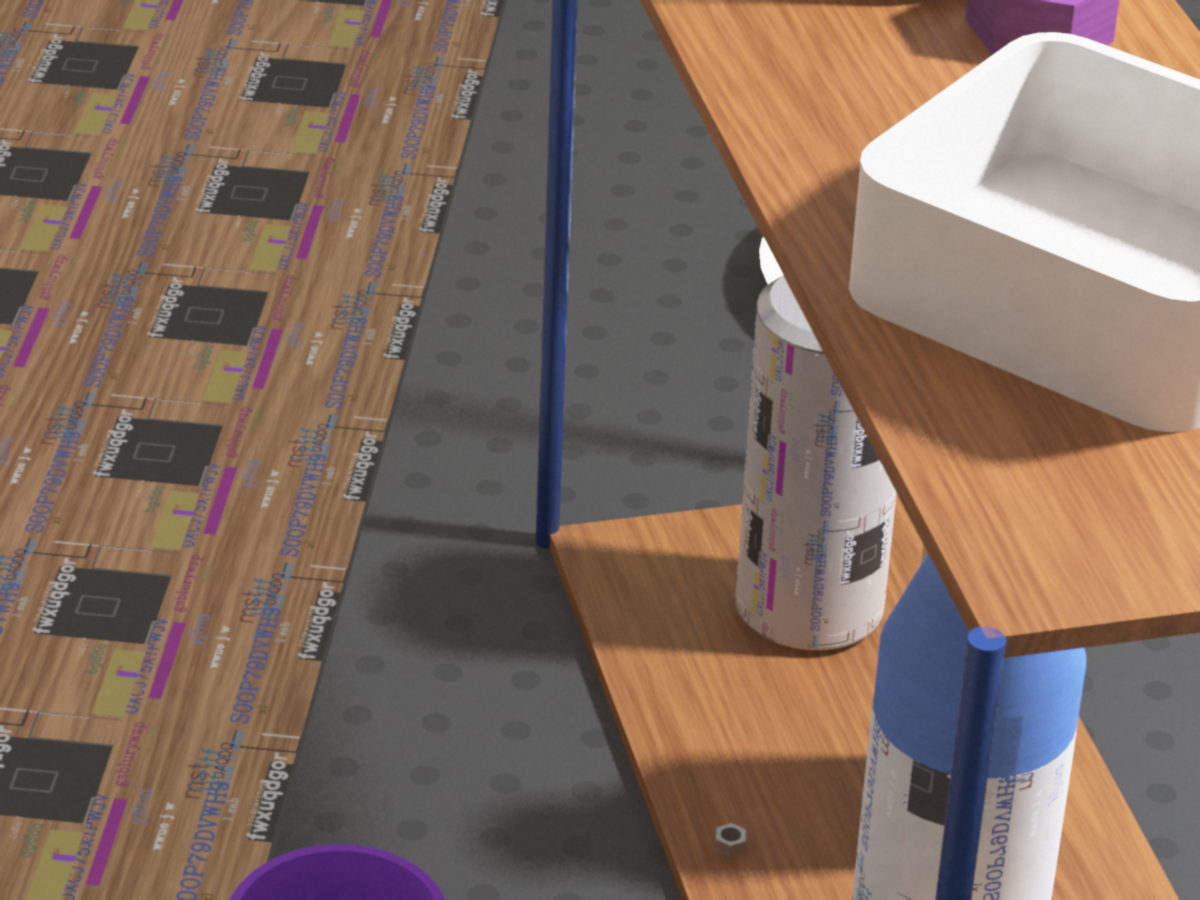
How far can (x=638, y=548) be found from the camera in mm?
1265

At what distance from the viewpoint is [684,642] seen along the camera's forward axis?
122.1cm

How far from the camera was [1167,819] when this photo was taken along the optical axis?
1164 millimetres

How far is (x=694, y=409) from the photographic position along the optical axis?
1349 mm

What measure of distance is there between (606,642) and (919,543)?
5.18 inches

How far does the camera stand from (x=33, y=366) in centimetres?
262.9

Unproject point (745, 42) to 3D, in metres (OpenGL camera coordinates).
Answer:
(0.043, 0.119, -1.011)

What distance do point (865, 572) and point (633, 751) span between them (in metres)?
0.10

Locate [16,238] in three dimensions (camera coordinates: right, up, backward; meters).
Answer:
(-0.469, 0.170, -2.774)

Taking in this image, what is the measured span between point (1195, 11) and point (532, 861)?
673 mm

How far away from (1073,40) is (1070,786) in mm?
321

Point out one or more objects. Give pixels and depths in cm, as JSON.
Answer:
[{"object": "nut", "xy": [730, 834], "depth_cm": 113.7}]

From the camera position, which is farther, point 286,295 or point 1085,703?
point 286,295

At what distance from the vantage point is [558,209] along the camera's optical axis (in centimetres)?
118.7

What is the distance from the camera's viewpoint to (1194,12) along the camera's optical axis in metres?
1.63

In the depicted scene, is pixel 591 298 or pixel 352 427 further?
pixel 352 427

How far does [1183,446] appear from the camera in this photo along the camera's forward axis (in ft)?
2.80

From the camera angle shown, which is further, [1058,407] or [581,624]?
[581,624]
